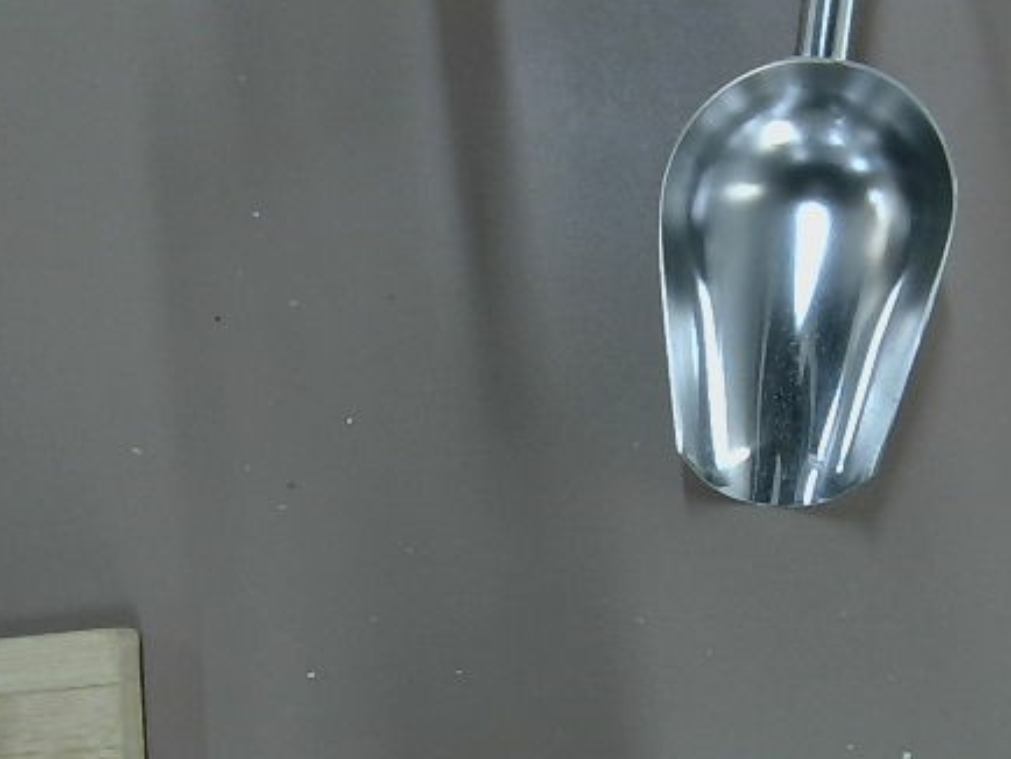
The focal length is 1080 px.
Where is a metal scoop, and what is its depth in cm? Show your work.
Position in the image: (807, 196)
Edge pixels: (662, 222), (951, 222)
Size in the image = 951 − 662 = 289 px
Actual size ≈ 9.5 cm
Depth = focal length × actual size ÷ size in the image = 1080 × 9.5 ÷ 289 = 35.5 cm
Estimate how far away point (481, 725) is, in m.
0.389
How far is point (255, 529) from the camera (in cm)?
40.6
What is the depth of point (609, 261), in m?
0.403
